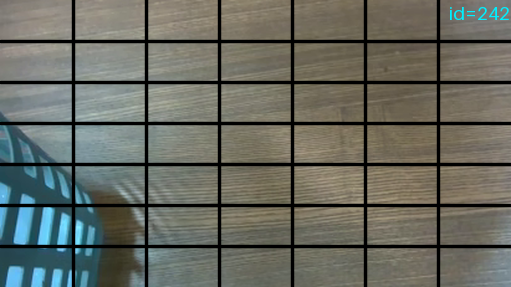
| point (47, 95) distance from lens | 38.2cm. |
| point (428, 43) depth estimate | 37.8cm. |
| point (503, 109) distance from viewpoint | 35.2cm. |
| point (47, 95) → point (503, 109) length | 41.4cm. |
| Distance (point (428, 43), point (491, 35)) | 5.9cm. |
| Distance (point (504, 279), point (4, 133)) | 35.0cm. |
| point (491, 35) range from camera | 37.7cm. |
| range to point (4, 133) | 19.0cm. |
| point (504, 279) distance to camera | 30.4cm. |
